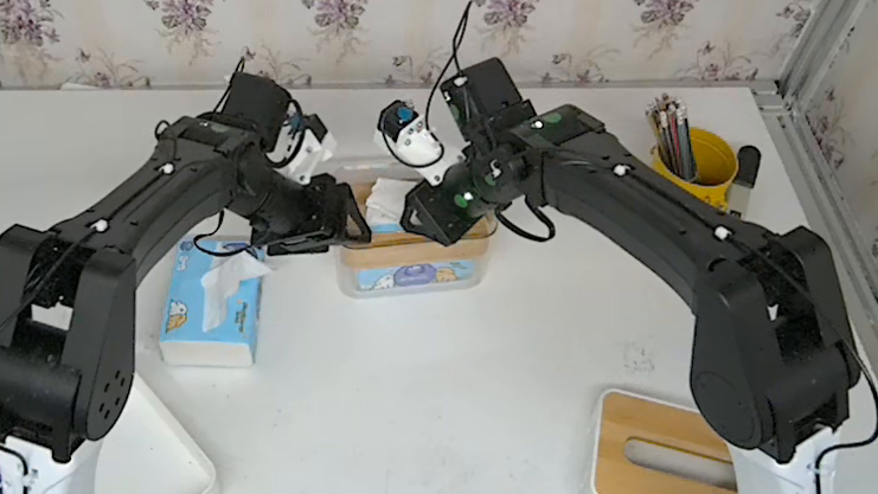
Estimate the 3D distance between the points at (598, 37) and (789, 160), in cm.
30.6
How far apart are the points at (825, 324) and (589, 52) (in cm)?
73.6
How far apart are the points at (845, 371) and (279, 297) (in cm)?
61.9
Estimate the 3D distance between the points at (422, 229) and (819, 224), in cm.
55.7
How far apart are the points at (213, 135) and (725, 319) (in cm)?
42.3
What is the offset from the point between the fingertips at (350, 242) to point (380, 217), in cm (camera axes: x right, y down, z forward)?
3.5, -2.5, 3.8
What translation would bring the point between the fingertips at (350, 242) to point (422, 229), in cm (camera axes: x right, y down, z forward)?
7.7, -1.7, -4.1
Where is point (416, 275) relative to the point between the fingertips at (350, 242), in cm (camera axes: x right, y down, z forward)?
7.6, 4.1, 3.1
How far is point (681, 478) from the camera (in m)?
0.84
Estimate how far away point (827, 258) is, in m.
0.56
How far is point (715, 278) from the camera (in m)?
0.56
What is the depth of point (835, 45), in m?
1.19
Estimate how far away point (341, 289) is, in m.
1.02
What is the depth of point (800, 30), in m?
1.21
